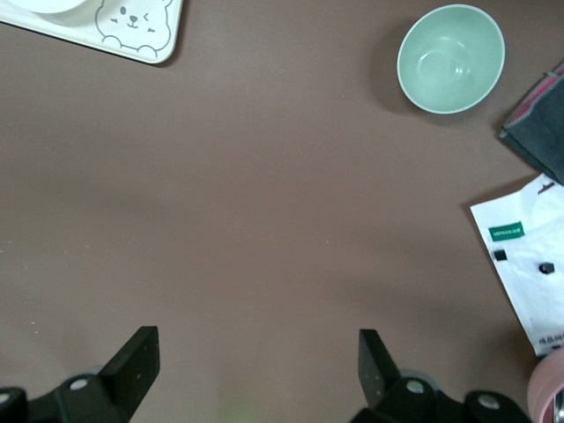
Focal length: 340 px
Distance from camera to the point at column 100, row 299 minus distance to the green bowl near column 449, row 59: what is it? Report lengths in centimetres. about 17.4 cm
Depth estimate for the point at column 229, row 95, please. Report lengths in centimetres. about 49.7 cm
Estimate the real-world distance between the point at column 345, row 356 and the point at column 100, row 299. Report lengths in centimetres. about 44.5 cm
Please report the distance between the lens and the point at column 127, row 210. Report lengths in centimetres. about 56.0 cm
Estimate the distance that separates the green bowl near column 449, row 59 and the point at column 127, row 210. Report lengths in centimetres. about 52.5 cm
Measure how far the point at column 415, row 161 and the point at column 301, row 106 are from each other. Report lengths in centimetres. about 18.0 cm
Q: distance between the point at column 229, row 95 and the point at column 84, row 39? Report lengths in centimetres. about 23.5 cm
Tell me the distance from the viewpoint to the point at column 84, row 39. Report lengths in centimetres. about 50.2 cm
